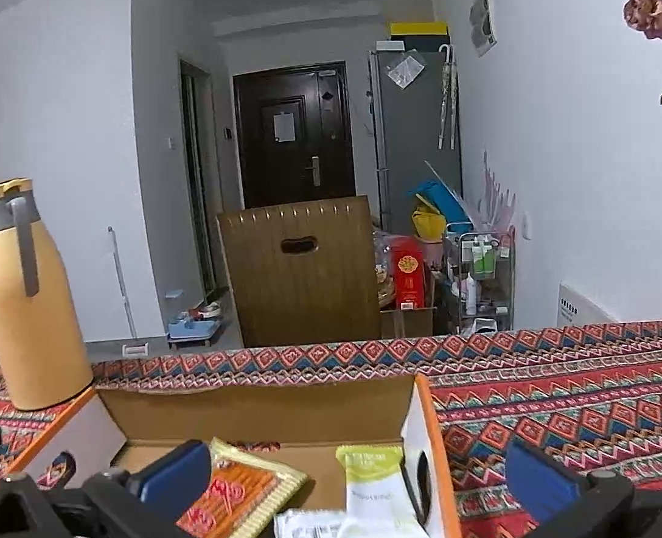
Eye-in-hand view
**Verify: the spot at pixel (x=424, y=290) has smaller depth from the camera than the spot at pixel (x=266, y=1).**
Yes.

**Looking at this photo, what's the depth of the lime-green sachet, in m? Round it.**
0.3 m.

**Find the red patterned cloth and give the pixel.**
(x=633, y=405)

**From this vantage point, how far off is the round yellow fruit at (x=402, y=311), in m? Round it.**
Round yellow fruit not found.

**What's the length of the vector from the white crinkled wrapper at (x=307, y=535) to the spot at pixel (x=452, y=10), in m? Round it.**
3.1 m.

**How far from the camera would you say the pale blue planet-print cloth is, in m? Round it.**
Not in frame.

